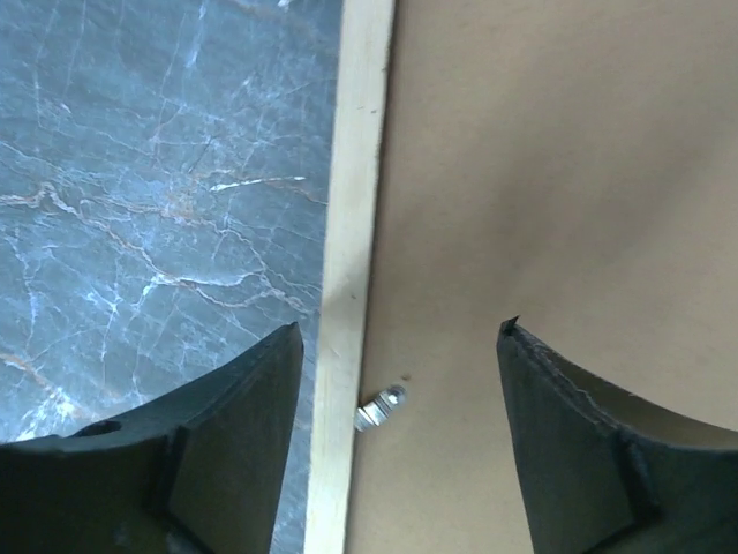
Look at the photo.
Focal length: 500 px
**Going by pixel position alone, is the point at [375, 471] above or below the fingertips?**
The point at [375, 471] appears below the fingertips in the photo.

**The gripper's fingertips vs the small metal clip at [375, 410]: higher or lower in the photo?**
In the photo, the gripper's fingertips appear higher than the small metal clip at [375, 410].

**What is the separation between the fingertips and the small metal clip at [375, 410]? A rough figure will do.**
It's 5 centimetres.

